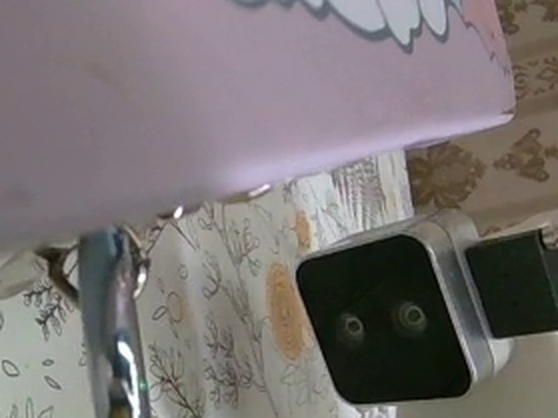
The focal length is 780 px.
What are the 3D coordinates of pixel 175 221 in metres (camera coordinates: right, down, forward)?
(-0.032, 0.004, 0.234)

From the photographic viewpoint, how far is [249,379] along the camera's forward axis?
10.36 inches

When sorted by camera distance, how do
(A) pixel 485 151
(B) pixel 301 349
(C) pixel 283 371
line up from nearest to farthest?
(C) pixel 283 371
(B) pixel 301 349
(A) pixel 485 151

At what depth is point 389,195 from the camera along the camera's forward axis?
22.97 inches

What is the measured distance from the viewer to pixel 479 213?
0.712m

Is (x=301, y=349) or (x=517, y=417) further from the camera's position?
(x=301, y=349)

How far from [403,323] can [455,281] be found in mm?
16

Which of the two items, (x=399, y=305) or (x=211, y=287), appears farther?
(x=211, y=287)

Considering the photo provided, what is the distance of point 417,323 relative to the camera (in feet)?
0.617

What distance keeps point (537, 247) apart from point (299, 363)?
153 millimetres

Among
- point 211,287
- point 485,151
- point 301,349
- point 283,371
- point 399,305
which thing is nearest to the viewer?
point 399,305

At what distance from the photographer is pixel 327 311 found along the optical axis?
0.202 m

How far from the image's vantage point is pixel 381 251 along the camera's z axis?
19.0 cm

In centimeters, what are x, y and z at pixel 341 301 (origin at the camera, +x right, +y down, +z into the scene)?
(1.5, 2.3, 19.9)

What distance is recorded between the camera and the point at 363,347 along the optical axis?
0.198 meters

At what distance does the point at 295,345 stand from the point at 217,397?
0.272ft

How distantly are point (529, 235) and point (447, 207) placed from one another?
54.8 centimetres

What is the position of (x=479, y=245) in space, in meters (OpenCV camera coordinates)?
(0.045, 0.009, 0.187)

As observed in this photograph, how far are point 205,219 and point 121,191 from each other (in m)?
0.205

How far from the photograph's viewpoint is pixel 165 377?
0.207 metres

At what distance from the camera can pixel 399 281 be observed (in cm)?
18.8

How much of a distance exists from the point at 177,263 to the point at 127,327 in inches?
5.94
